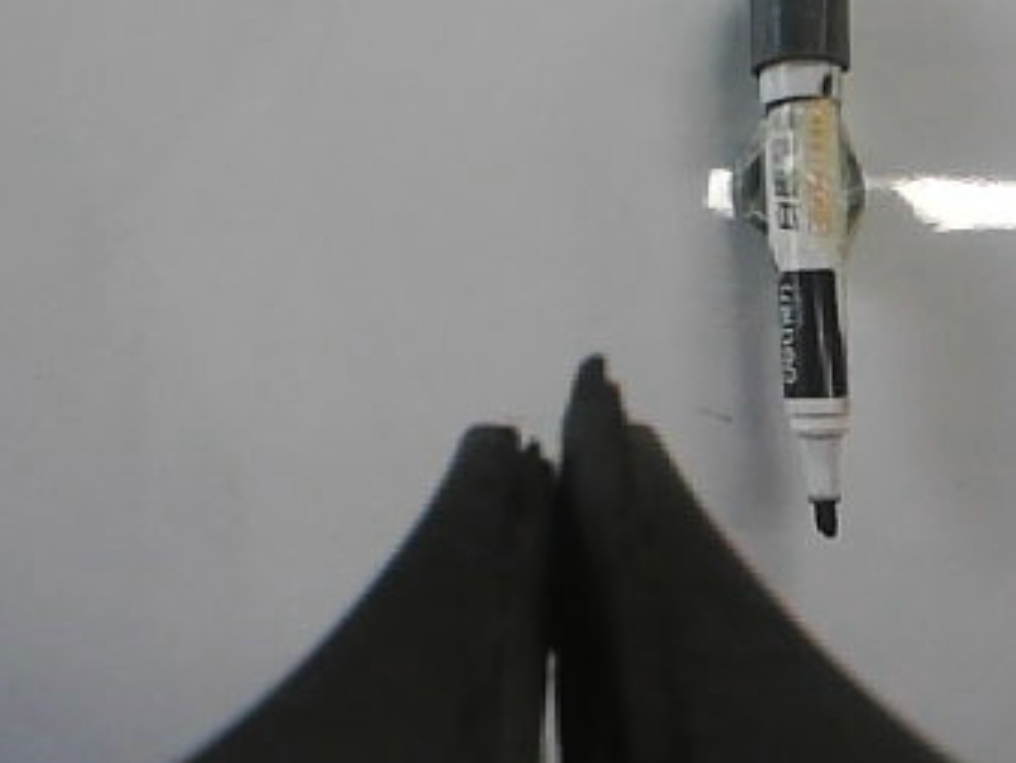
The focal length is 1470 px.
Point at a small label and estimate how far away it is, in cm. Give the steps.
Position in the image: (809, 291)
Opposite edges: (808, 269), (815, 396)
Size in pixels = √((815 − 808)² + (396 − 269)²) = 127 px
Real size ≈ 2.8 cm
Depth = focal length × real size / size in pixels = 1470 × 2.8 / 127 = 32.4 cm
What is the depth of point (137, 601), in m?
0.353
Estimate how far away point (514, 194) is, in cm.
35.7
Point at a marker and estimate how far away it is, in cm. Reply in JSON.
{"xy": [800, 176], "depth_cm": 33.4}
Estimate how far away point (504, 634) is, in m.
0.087
